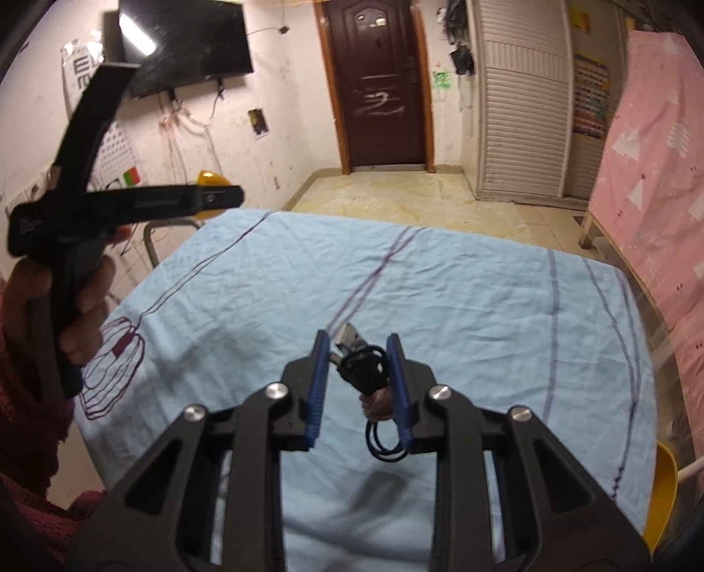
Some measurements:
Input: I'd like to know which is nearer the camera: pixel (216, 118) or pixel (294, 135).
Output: The nearer one is pixel (216, 118).
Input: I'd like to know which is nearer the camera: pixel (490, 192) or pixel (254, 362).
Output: The nearer one is pixel (254, 362).
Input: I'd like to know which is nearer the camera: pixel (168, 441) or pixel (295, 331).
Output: The nearer one is pixel (168, 441).
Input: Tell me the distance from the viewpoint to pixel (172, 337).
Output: 21.6 cm or so.
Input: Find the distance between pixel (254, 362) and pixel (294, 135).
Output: Close to 238.8 cm.
